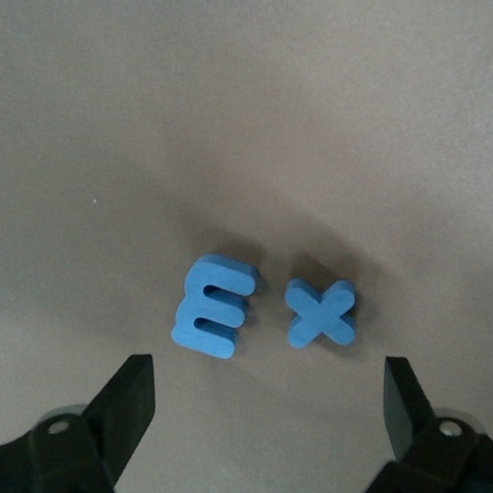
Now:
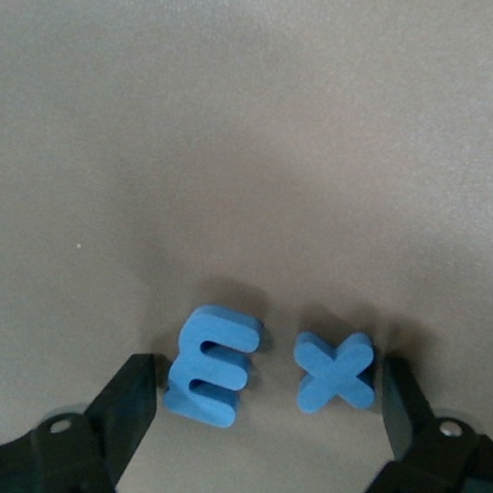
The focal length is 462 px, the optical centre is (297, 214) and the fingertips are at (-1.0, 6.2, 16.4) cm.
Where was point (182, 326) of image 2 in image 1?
[187, 272]
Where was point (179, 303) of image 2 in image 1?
[185, 252]
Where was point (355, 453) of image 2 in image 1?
[339, 382]
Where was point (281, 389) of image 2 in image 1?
[274, 327]
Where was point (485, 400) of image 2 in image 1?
[451, 341]
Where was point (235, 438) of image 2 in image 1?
[234, 368]
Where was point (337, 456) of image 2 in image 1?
[323, 384]
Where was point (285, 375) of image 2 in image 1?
[278, 315]
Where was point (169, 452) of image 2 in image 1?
[178, 378]
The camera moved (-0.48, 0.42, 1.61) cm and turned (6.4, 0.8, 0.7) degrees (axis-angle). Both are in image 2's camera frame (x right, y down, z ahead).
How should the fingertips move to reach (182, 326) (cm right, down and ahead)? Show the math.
Same point in image 1: (187, 272)
Lens distortion: small
Corrected for the turn = (187, 272) rotated by (-6.4, -0.8, -0.7) degrees = (179, 327)
Disparity in x = 179 - 182 = -3 px, too small to triangulate
Estimated depth ~ 14.6 cm
Right of the camera = (x - centre x) * depth / focal length = (182 - 297) * 14.6 / 462 = -3.6 cm
Down from the camera = (y - centre y) * depth / focal length = (326 - 214) * 14.6 / 462 = 3.5 cm
From the fingertips = (right, down, depth) - fingertips = (-3.6, 3.5, 14.6) - (-1.0, 6.2, 16.4) = (-2.6, -2.7, -1.8) cm
Would the fingertips close on that exact spot? no
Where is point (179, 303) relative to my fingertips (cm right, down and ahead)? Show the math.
Same point in image 1: (185, 252)
Lens distortion: small
Corrected for the turn = (185, 252) rotated by (-6.4, -0.8, -0.7) degrees = (177, 306)
Disparity in y = 306 - 303 = 3 px, too small to triangulate
Estimated depth ~ 14.5 cm
Right of the camera = (x - centre x) * depth / focal length = (179 - 297) * 14.5 / 462 = -3.7 cm
Down from the camera = (y - centre y) * depth / focal length = (303 - 214) * 14.5 / 462 = 2.8 cm
From the fingertips = (right, down, depth) - fingertips = (-3.7, 2.8, 14.5) - (-1.0, 6.2, 16.4) = (-2.7, -3.4, -1.9) cm
Would the fingertips close on that exact spot? no
